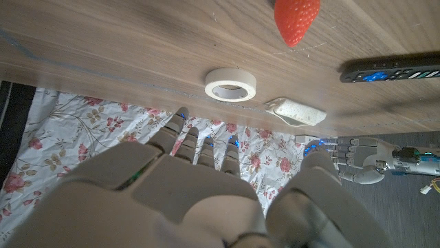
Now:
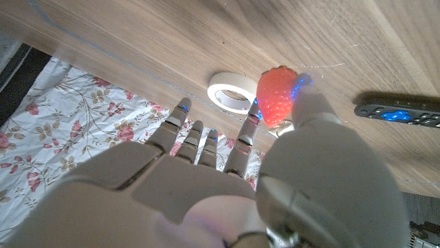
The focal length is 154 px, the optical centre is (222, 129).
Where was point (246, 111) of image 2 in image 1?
[243, 99]
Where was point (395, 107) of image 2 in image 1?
[373, 70]
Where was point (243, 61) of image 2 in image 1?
[234, 57]
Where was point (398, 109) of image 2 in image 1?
[376, 71]
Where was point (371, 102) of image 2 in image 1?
[353, 70]
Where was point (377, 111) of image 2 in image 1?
[359, 76]
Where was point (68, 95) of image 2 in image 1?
[65, 121]
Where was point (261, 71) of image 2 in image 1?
[252, 61]
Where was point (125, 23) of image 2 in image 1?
[115, 44]
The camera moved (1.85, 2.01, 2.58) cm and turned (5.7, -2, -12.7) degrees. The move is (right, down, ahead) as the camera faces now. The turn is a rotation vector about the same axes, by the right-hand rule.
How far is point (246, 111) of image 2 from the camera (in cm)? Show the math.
Same point in image 1: (243, 99)
Lens distortion: small
Corrected for the turn = (243, 99) rotated by (-5.7, 2, 12.7) degrees = (253, 120)
Parallax in y = 120 − 111 = 9 px, too small to triangulate
Depth ≈ 34.7 cm
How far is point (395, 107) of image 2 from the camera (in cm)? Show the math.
Same point in image 1: (373, 70)
Lens distortion: small, but non-square pixels can throw off triangulation
Depth ≈ 20.0 cm
